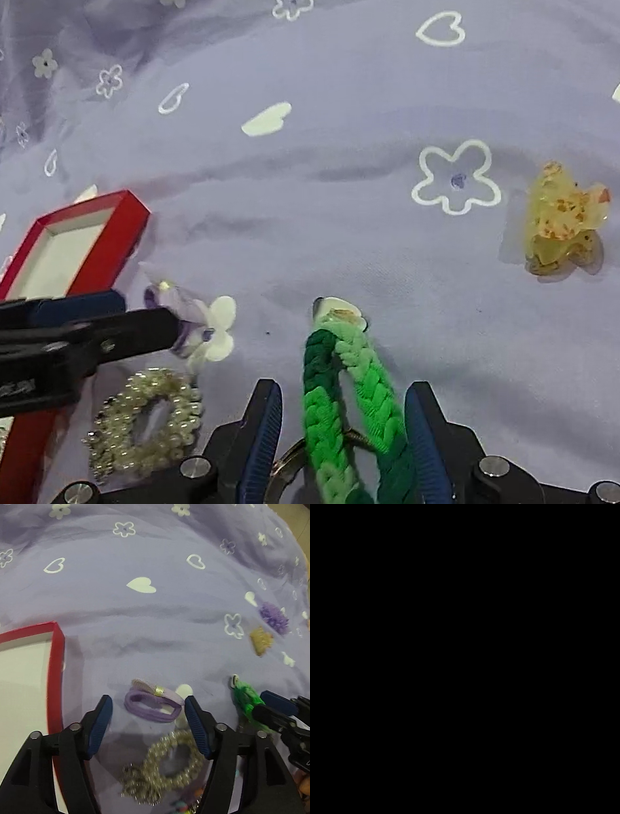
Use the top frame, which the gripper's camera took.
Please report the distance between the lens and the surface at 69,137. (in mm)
431 millimetres
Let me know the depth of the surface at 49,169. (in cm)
45.0 centimetres
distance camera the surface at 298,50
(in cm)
29.8 centimetres
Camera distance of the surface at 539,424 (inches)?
4.2 inches
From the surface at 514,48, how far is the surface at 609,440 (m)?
0.234 metres
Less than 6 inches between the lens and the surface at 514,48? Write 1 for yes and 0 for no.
0
